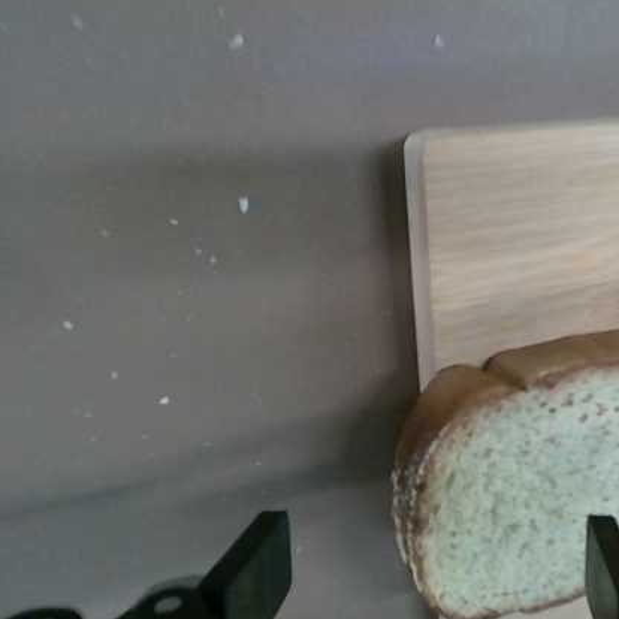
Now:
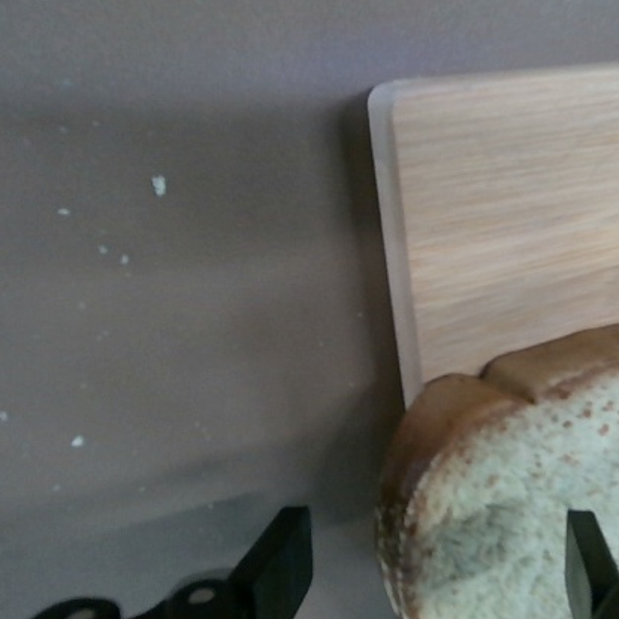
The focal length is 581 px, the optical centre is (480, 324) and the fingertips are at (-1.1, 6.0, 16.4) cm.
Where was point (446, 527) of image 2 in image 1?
[450, 489]
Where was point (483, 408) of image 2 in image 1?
[484, 392]
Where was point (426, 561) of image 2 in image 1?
[432, 516]
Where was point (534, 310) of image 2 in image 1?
[530, 316]
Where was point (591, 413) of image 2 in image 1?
[573, 403]
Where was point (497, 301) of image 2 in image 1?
[499, 307]
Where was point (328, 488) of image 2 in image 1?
[352, 455]
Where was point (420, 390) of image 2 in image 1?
[434, 376]
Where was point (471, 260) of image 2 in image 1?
[480, 273]
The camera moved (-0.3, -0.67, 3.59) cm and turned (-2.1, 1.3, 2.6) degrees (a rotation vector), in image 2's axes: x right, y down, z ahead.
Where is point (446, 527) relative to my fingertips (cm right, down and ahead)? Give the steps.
In image 1: (450, 489)
Lens distortion: small
With the camera's turn undone = (450, 489) rotated by (2.1, -1.3, -2.6) degrees = (444, 468)
Parallax in y = 468 - 527 = -59 px
Pixels from centre = 468 - 324 = 144 px
Depth = (focal length * move down - pixels from centre * move ahead) / parallax = (581 * (-0.67) - 144 * 3.59) / (-59) = (-389.27 - 516.96) / (-59) = -906.23 / (-59) = 15.4 cm
Right of the camera = (x - centre x) * depth / focal length = (446 - 480) * 15.4 / 581 = -0.9 cm
Down from the camera = (y - centre y) * depth / focal length = (527 - 324) * 15.4 / 581 = 5.4 cm
Offset = (right, down, depth) - fingertips = (-0.9, 5.4, 15.4) - (-1.1, 6.0, 16.4) = (0.2, -0.6, -1.0) cm
Between the fingers? yes
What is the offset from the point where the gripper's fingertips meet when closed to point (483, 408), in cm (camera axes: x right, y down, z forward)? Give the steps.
In image 1: (484, 392)
Lens distortion: small
With the camera's turn undone = (484, 392) rotated by (2.1, -1.3, -2.6) degrees = (473, 371)
Parallax in y = 371 - 408 = -37 px
Pixels from centre = 371 - 324 = 47 px
Depth = (focal length * move down - pixels from centre * move ahead) / parallax = (581 * (-0.67) - 47 * 3.59) / (-37) = (-389.27 - 168.73) / (-37) = -558 / (-37) = 15.1 cm
Right of the camera = (x - centre x) * depth / focal length = (483 - 480) * 15.1 / 581 = 0.1 cm
Down from the camera = (y - centre y) * depth / focal length = (408 - 324) * 15.1 / 581 = 2.2 cm
Offset = (right, down, depth) - fingertips = (0.1, 2.2, 15.1) - (-1.1, 6.0, 16.4) = (1.2, -3.8, -1.3) cm
Between the fingers? no
